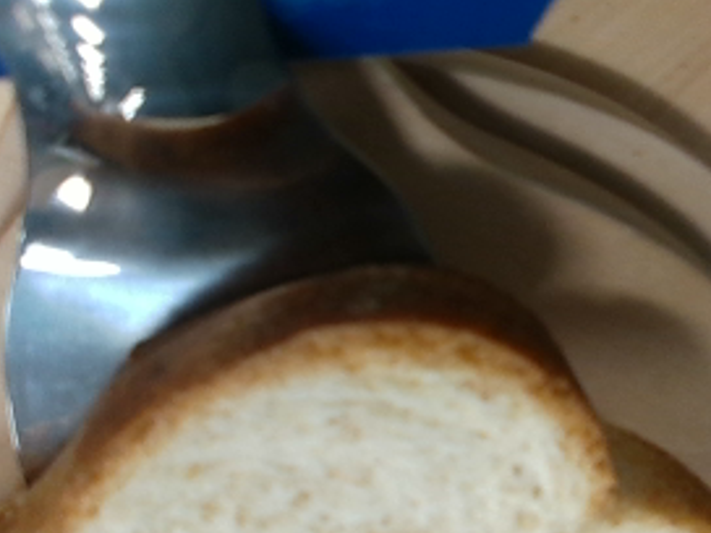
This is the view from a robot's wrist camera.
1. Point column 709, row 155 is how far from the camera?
Approx. 0.117 meters.
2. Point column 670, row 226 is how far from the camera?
Approx. 0.104 meters.
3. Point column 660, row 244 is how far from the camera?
Approx. 0.099 meters.
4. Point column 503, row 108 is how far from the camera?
Approx. 0.094 meters.
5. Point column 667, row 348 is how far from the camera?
Approx. 0.109 meters.
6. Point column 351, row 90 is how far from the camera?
Approx. 0.087 meters.
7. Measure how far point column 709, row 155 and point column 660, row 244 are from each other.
Approx. 0.027 meters.
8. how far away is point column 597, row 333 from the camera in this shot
Approx. 0.106 meters.
